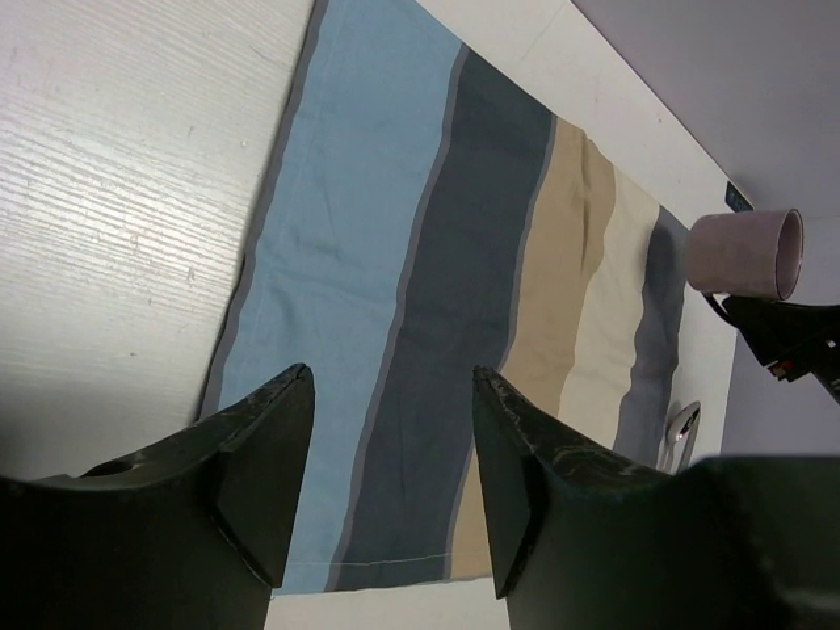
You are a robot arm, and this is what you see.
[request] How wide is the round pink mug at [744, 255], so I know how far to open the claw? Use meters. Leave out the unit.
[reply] 0.081
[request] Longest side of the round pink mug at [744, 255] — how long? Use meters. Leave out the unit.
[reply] 0.115
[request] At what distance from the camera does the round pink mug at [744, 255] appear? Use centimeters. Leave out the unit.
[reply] 48.8
